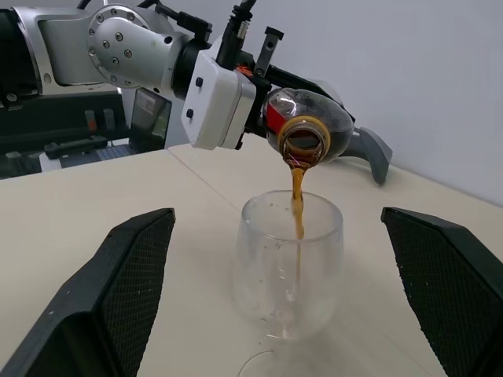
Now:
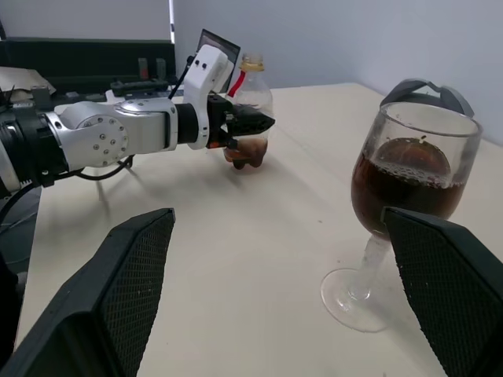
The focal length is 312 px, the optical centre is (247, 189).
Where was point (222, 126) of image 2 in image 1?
moved
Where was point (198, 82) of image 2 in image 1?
moved
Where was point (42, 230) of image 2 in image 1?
out of view
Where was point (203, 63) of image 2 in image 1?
moved
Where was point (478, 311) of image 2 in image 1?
on the gripper
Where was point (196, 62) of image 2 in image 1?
moved
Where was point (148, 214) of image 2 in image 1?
on the gripper
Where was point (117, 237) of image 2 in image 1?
on the gripper
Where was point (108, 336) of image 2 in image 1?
on the gripper
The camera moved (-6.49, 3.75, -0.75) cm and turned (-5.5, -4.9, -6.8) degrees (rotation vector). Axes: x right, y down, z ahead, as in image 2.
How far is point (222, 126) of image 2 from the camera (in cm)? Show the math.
In image 1: it moved, so can't triangulate
Depth ≈ 41.2 cm
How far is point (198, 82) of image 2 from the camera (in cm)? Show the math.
In image 1: it moved, so can't triangulate
Depth ≈ 36.8 cm
